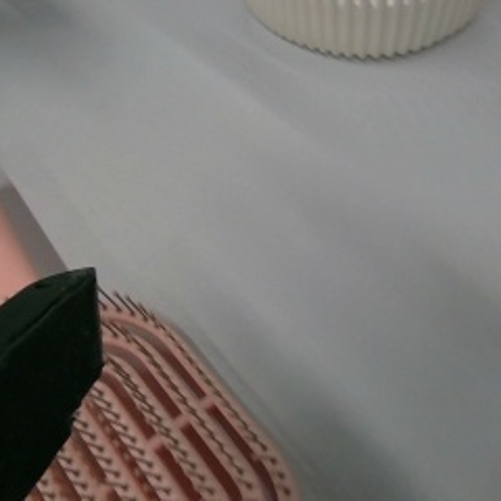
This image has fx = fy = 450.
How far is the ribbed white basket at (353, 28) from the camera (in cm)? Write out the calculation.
True size: about 9.9 cm
Opposite edges: (272, 29), (458, 29)
Apparent size = 458 - 272 = 186 px
Distance from the camera = focal length * true size / apparent size = 450 * 9.9 / 186 = 24.0 cm
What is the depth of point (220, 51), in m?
0.261
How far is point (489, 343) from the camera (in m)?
0.156
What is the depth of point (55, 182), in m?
0.221
